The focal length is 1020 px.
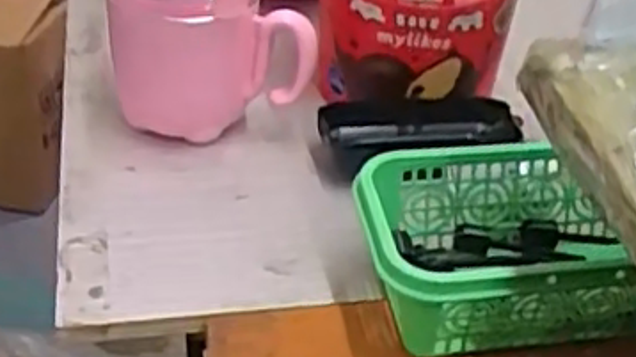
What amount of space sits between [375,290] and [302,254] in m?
0.039

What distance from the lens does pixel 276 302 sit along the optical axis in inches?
18.46

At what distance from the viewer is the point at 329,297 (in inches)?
18.51

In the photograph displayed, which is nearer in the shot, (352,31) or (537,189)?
(537,189)

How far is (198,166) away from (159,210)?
47 millimetres

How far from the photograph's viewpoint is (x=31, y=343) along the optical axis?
0.777 metres

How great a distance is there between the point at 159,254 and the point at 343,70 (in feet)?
0.503

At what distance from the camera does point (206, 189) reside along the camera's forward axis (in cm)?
54.1

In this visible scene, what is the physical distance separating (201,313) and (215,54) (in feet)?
0.484

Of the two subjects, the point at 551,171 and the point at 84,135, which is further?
the point at 84,135

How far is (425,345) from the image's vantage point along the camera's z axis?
434mm

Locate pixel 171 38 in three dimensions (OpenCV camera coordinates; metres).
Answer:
(-0.075, -0.073, 0.531)

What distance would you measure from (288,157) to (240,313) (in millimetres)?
131

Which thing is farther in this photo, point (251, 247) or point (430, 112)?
point (430, 112)

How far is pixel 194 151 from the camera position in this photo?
0.566 meters

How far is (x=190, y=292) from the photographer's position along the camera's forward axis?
47.2cm

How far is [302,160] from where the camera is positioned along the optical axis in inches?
22.13

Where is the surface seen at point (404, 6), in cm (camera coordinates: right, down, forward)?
(4.6, -9.1, 53.5)

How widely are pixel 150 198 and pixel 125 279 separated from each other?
61mm

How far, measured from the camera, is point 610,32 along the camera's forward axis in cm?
46.1

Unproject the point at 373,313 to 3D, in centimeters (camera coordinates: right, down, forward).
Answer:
(2.6, 6.2, 46.6)
